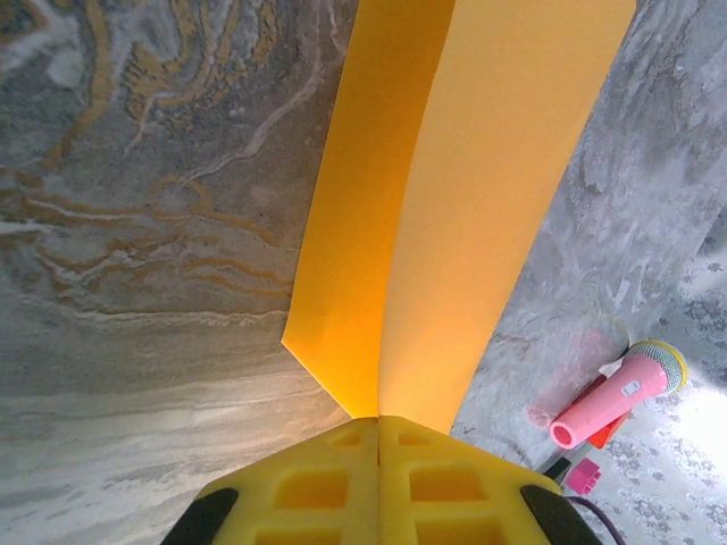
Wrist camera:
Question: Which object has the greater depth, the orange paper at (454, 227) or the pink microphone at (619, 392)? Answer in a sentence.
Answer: The more distant is the pink microphone.

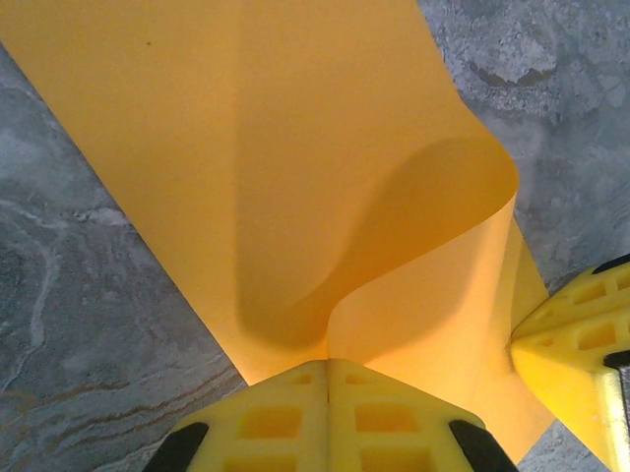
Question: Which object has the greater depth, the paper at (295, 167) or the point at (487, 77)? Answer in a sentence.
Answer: The more distant is the point at (487, 77).

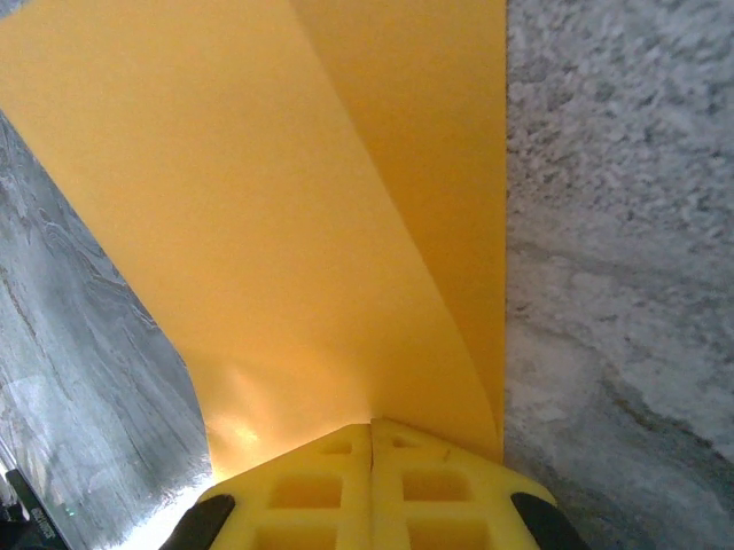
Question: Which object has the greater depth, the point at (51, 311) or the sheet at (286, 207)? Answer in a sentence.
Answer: The more distant is the point at (51, 311).

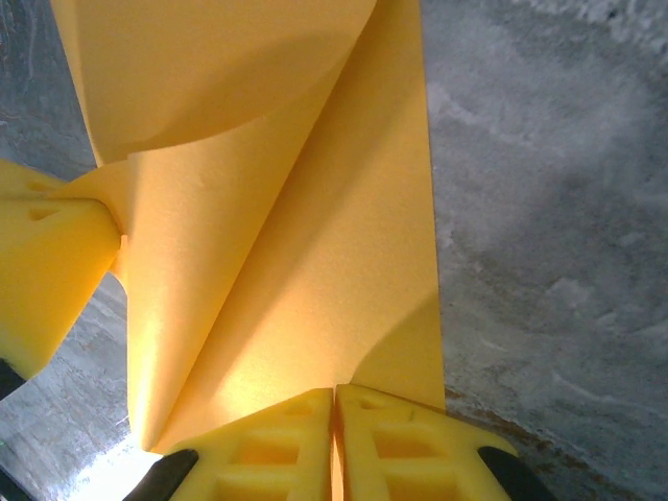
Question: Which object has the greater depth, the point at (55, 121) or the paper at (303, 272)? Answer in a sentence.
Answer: The more distant is the point at (55, 121).

